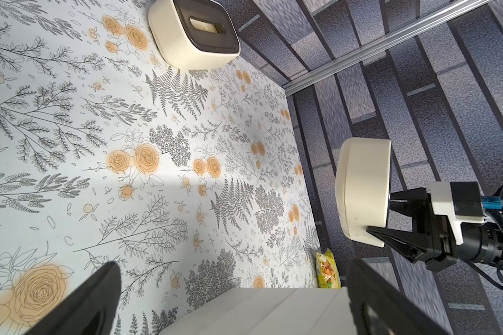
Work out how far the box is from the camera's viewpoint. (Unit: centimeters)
Maybe 34.4 cm.
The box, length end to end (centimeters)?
Somewhere around 16.7 cm.
